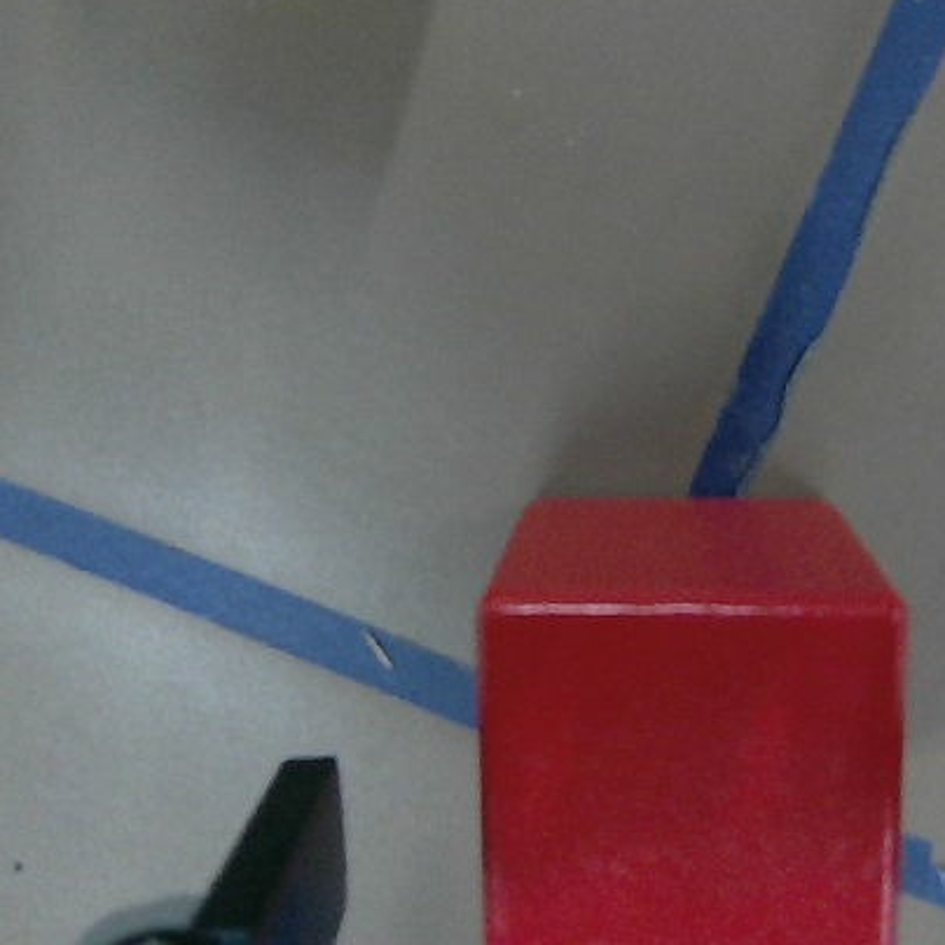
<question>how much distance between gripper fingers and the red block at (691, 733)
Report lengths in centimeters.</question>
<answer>4.2 centimeters</answer>
